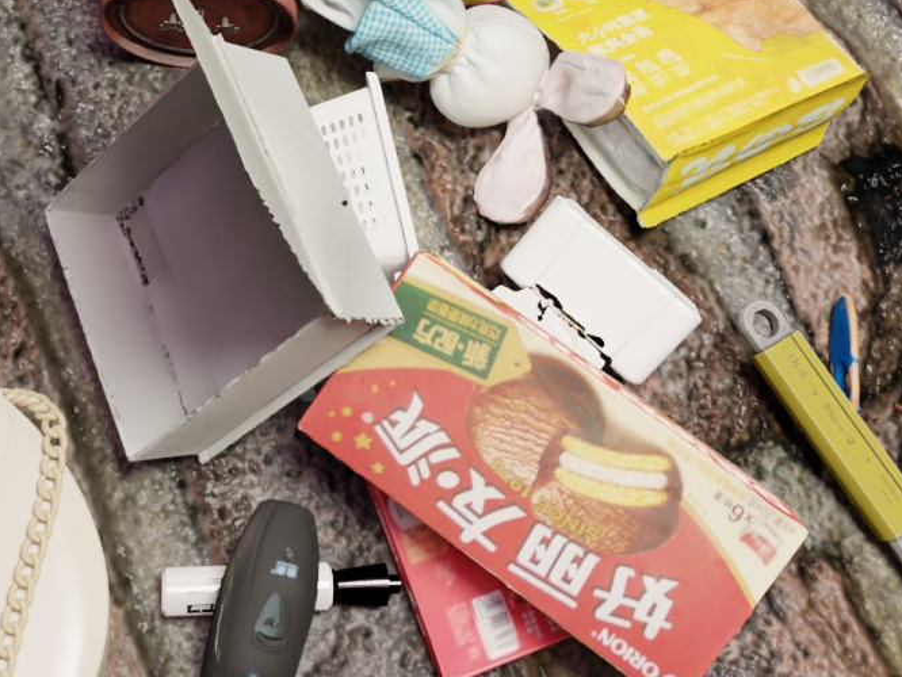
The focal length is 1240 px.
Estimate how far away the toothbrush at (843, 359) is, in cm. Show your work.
Edge pixels: (841, 295), (855, 410)
Actual size across the view ≈ 7.1 cm
Apparent size = √((855 − 841)² + (410 − 295)²) = 116 px
Depth = focal length × actual size / apparent size = 1240 × 7.1 / 116 = 75.9 cm
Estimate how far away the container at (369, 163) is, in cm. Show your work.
Edge pixels: (317, 103), (394, 281)
Actual size across the view ≈ 11.5 cm
Apparent size = √((394 − 317)² + (281 − 103)²) = 194 px
Depth = focal length × actual size / apparent size = 1240 × 11.5 / 194 = 73.5 cm
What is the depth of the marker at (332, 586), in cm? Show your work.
Edge pixels: (160, 593), (402, 584)
Actual size across the view ≈ 12.8 cm
Apparent size = √((402 − 160)² + (593 − 584)²) = 242 px
Depth = focal length × actual size / apparent size = 1240 × 12.8 / 242 = 65.6 cm
